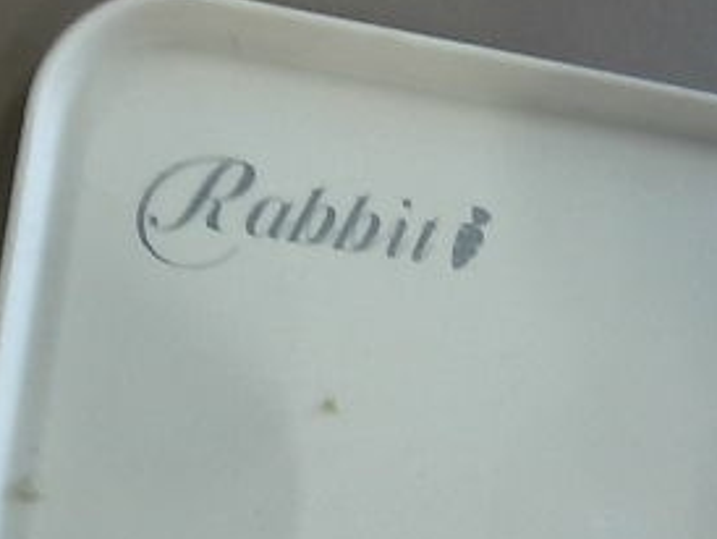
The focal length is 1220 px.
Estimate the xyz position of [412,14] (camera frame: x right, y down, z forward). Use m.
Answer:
(0.013, -0.064, 0.307)

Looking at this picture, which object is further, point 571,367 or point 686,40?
point 686,40

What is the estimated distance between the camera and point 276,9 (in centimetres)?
28.2

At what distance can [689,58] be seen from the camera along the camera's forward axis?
13.25 inches

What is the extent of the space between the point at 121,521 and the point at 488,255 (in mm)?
110

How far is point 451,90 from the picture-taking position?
12.02 inches

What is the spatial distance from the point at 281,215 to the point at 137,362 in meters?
0.049

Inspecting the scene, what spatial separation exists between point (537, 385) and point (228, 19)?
0.116m

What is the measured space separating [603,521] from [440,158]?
0.319ft

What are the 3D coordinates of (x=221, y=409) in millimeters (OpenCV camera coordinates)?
(-31, 32, 275)

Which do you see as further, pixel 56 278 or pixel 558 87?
pixel 558 87

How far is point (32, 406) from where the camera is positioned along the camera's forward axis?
25.9 cm

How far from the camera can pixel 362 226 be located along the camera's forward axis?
29.3cm

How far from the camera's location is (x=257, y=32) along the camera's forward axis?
0.284 meters

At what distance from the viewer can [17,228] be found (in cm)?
25.3

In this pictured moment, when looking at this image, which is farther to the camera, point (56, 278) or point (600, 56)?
point (600, 56)

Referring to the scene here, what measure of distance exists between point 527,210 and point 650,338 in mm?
46

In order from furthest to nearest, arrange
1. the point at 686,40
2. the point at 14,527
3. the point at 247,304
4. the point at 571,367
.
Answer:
the point at 686,40 > the point at 571,367 > the point at 247,304 > the point at 14,527

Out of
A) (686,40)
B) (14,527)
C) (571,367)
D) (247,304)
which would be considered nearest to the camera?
(14,527)

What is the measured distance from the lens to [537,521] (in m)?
0.301

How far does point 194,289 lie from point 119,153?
0.036 metres

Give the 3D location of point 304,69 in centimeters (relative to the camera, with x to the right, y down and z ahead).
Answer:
(-1.3, -4.8, 29.2)

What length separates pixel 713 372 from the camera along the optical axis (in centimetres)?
32.5
